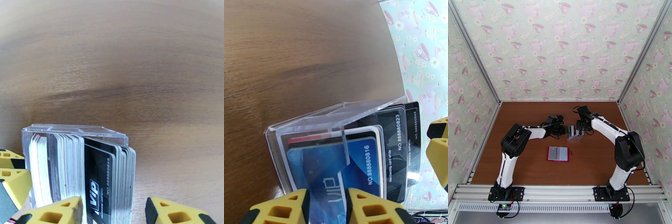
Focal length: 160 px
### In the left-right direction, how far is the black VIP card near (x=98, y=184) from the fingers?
Left 1.8 cm.

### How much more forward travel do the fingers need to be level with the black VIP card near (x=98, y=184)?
1.7 cm.

